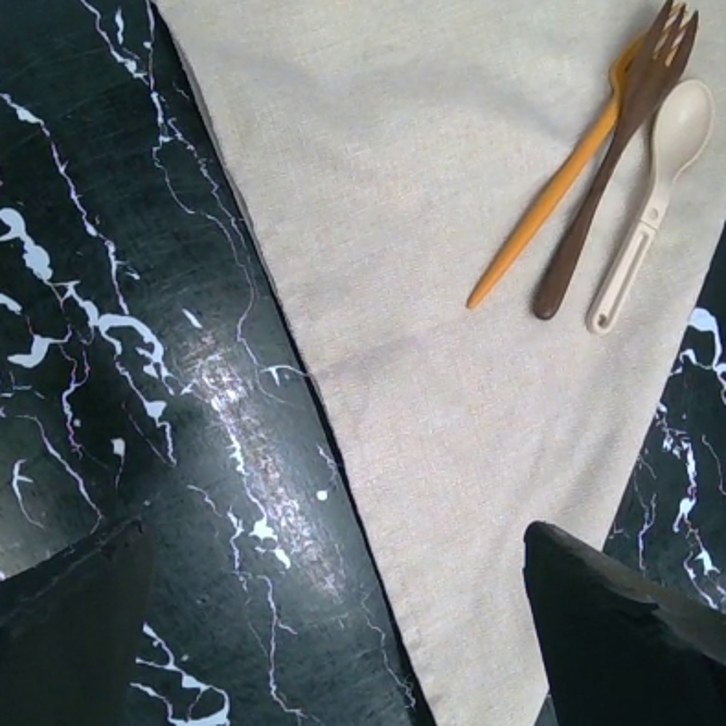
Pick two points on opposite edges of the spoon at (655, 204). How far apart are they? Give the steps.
Physical size ≈ 12.8 cm
Endpoints: (615, 323), (698, 81)
Size in pixels = sqrt((698 - 615)^2 + (323 - 81)^2) = 256 px
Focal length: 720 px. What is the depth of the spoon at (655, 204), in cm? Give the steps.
Distance = focal length * physical size / size in pixels = 720 * 12.8 / 256 = 36.0 cm
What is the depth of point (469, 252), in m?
0.331
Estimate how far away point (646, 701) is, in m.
0.091
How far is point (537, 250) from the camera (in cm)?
34.5
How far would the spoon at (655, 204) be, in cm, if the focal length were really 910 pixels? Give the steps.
Distance = focal length * physical size / size in pixels = 910 * 12.8 / 256 = 45.5 cm
